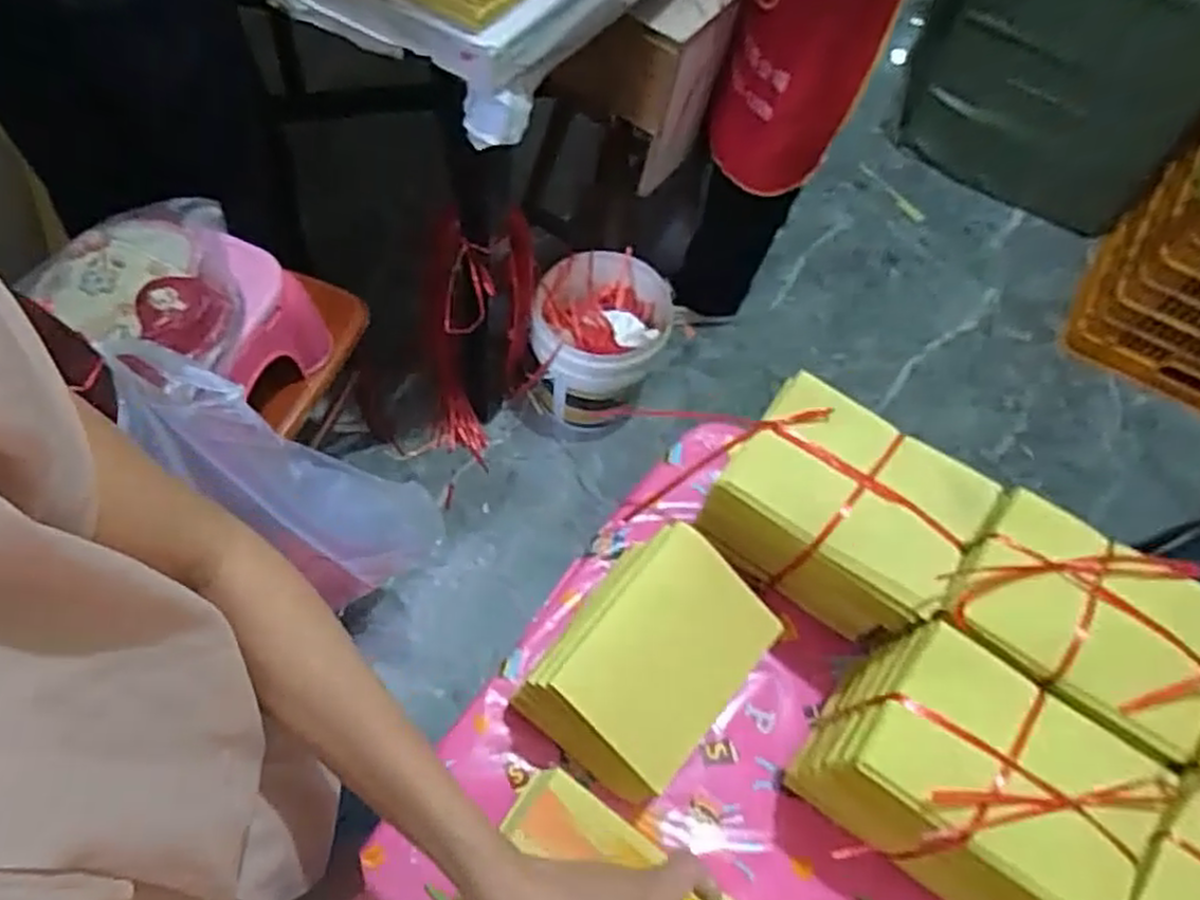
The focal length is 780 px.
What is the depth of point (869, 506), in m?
0.549
